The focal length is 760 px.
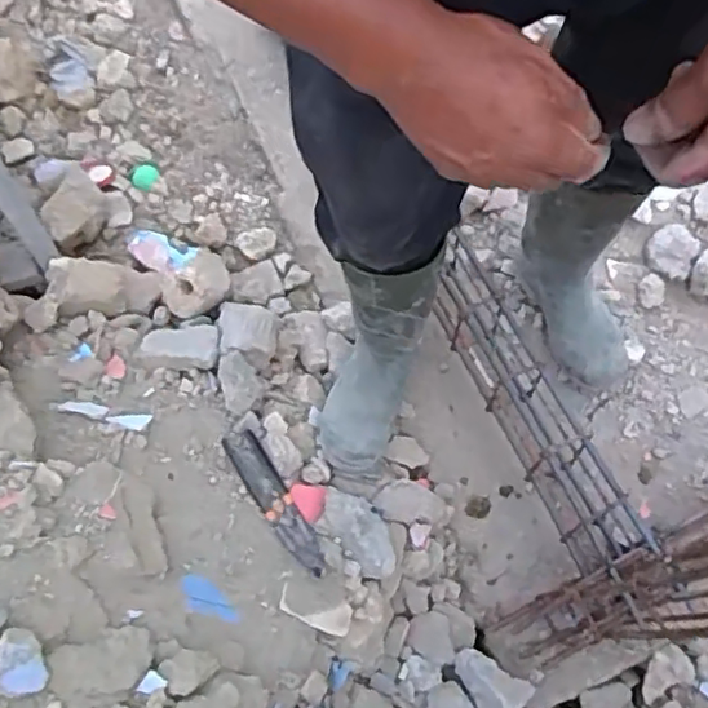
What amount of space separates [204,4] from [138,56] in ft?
0.50

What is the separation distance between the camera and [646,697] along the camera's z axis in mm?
1009

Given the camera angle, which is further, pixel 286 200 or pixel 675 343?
pixel 286 200

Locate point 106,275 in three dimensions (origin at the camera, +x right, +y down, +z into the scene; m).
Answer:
(-0.357, -0.112, 1.096)

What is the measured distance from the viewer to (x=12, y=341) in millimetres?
1040

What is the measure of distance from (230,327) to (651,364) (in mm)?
633

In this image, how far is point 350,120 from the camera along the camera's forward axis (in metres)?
0.59

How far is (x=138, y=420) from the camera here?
3.189ft

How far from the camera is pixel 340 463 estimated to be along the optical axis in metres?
1.05

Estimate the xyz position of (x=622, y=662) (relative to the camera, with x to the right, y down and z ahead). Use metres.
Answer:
(0.359, 0.413, 0.994)

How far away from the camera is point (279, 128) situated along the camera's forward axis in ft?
4.34

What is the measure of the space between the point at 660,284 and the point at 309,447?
587 millimetres

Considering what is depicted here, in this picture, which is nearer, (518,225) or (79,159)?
(518,225)

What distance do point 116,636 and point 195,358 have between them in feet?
1.33

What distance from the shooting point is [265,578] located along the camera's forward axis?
3.067ft

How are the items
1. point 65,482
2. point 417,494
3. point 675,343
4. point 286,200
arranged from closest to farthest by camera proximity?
point 65,482
point 417,494
point 675,343
point 286,200

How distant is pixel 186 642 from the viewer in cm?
82.4

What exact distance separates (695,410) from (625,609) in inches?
14.67

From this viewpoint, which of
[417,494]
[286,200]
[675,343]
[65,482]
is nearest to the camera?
[65,482]

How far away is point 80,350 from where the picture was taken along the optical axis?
3.412ft

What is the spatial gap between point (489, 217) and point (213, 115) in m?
0.53

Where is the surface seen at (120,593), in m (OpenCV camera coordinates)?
(-0.257, 0.264, 0.814)
